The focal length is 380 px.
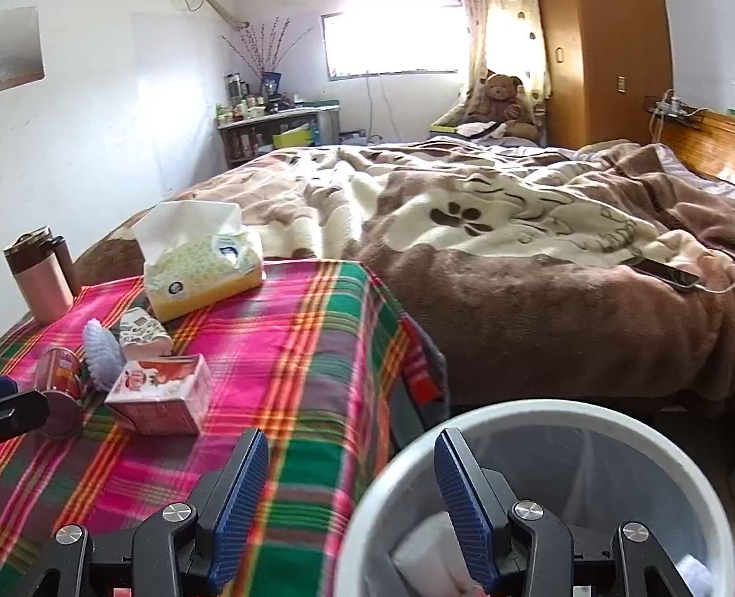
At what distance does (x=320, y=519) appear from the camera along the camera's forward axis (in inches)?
7.20

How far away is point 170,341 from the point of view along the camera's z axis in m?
0.316

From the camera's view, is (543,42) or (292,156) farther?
(543,42)

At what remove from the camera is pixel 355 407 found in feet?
0.882

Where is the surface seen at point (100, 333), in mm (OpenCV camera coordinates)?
(-270, 28, 321)

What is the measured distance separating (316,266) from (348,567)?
35.4 cm

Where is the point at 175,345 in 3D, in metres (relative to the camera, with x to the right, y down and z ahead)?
(-0.189, 0.043, 0.342)

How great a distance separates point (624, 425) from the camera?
0.209m

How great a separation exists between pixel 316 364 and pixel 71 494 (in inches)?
8.84

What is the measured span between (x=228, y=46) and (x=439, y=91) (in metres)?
1.541

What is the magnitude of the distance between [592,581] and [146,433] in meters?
0.282

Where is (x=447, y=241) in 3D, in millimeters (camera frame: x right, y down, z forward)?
(140, -100, 656)

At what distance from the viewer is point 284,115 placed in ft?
7.241

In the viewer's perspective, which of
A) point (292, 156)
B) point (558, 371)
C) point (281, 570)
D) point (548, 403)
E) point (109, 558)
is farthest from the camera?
point (292, 156)

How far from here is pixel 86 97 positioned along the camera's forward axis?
1.196 m

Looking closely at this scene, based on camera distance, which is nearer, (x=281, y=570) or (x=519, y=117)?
(x=281, y=570)

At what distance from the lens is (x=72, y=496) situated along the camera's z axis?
187mm

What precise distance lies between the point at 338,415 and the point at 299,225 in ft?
1.714

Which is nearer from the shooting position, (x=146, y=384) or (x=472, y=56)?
(x=146, y=384)

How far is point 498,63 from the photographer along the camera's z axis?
207.4 cm

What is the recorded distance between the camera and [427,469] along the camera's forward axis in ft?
0.721

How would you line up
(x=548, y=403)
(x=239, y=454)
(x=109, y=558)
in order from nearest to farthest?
1. (x=109, y=558)
2. (x=239, y=454)
3. (x=548, y=403)

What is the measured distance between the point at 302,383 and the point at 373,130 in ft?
8.526
